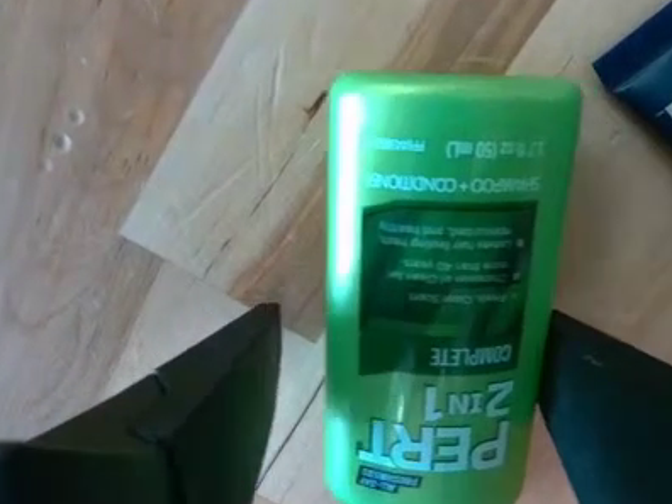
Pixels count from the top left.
Okay, the spot at pixel column 297, row 321 versus the spot at pixel column 384, row 389: which one's closer to the camera?
the spot at pixel column 384, row 389
So how far is the spot at pixel column 219, row 384 from the spot at pixel column 297, row 321?
0.038 metres
If I'm looking through this camera, how far away is the spot at pixel column 63, row 462?
0.041 metres
Tell me which of the spot at pixel column 241, row 87 and the spot at pixel column 172, row 416 sits nearer to the lens.
the spot at pixel column 172, row 416
Give the depth of the spot at pixel column 219, row 384 relative to the camera.
0.073 metres
depth of the spot at pixel column 608, row 56
0.092 metres
